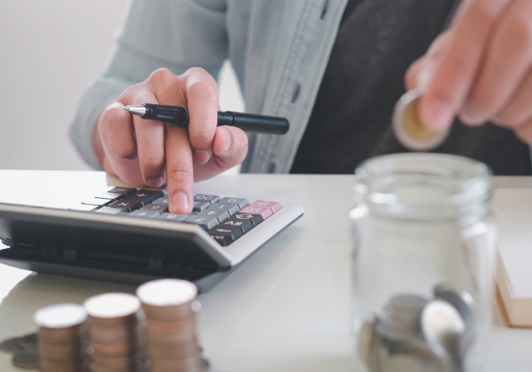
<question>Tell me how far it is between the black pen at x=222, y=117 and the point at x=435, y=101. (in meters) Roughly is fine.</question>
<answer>About 0.28 meters.</answer>
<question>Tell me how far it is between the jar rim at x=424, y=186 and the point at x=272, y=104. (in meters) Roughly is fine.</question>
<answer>About 0.46 meters.</answer>
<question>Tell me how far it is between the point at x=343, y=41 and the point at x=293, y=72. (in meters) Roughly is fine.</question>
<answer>About 0.06 meters.</answer>
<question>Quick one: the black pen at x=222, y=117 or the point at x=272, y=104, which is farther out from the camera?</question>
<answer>Farther: the point at x=272, y=104</answer>
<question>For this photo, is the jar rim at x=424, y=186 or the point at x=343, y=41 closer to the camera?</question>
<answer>The jar rim at x=424, y=186 is closer.</answer>
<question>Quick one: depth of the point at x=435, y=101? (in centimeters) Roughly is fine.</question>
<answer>Looks like 40 centimeters.</answer>
